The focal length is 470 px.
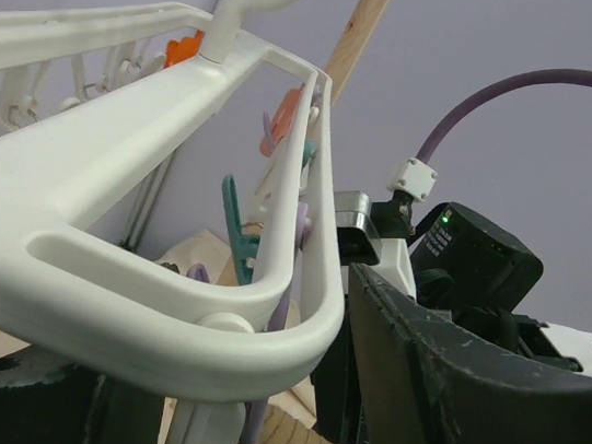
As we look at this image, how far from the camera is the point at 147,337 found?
0.224 ft

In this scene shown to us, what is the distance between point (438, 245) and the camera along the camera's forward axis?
0.312 m

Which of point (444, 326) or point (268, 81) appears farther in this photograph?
point (268, 81)

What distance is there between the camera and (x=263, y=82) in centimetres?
78.5

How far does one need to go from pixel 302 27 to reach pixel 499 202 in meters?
0.406

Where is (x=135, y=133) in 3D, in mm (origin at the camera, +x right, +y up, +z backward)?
(-47, 26, -135)

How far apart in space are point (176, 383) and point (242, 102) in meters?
0.772

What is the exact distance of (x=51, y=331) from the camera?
0.223ft

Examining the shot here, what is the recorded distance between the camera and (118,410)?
0.083 m

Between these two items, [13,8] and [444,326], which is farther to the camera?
[13,8]

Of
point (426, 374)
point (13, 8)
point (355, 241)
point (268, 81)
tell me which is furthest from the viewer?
point (268, 81)

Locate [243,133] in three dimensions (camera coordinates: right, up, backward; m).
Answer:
(-0.093, 0.154, -0.820)

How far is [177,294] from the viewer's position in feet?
0.250

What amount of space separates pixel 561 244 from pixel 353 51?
477mm

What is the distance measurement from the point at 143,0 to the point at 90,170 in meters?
0.578

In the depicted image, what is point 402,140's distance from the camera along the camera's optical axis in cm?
74.8

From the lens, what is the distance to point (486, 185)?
2.397ft

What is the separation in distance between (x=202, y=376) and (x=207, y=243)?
2.620ft

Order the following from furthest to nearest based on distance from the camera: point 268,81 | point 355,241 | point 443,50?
point 268,81 → point 443,50 → point 355,241

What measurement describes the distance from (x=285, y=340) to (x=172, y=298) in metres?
0.020

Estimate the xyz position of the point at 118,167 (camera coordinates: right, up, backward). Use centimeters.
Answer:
(-4.5, 1.4, -11.7)

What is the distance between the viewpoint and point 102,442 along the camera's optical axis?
7.7 centimetres

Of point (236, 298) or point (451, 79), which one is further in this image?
point (451, 79)
